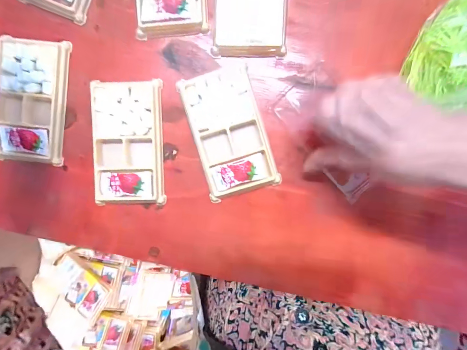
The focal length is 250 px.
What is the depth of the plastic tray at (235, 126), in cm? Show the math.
Endpoints: (211, 71), (248, 190)
Actual size ≈ 13.5 cm
Apparent size = sqrt((248 - 211)^2 + (190 - 71)^2) = 125 px
Distance = focal length * actual size / apparent size = 250 * 13.5 / 125 = 27.0 cm
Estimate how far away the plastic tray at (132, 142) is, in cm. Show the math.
Endpoints: (125, 81), (129, 202)
Actual size ≈ 13.4 cm
Apparent size = sqrt((129 - 125)^2 + (202 - 81)^2) = 121 px
Distance = focal length * actual size / apparent size = 250 * 13.4 / 121 = 27.7 cm
